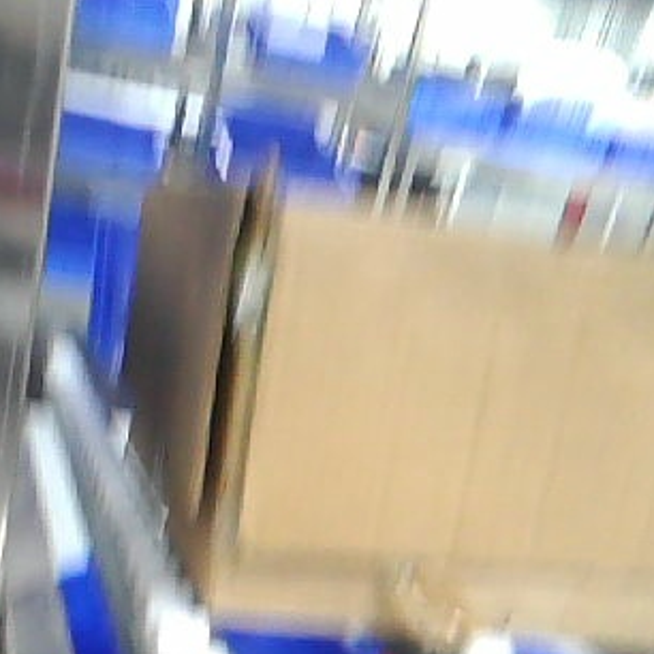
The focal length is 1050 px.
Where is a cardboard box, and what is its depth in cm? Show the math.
Location: (405, 424)
Opposite edges: (462, 620), (513, 243)
Span in pixels = sqrt((513 - 462)^2 + (620 - 243)^2) = 380 px
True span: about 17.2 cm
Distance = focal length * true span / span in pixels = 1050 * 17.2 / 380 = 47.5 cm
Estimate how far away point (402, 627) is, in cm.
49.4
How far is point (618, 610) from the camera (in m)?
0.52
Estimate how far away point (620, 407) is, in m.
0.49
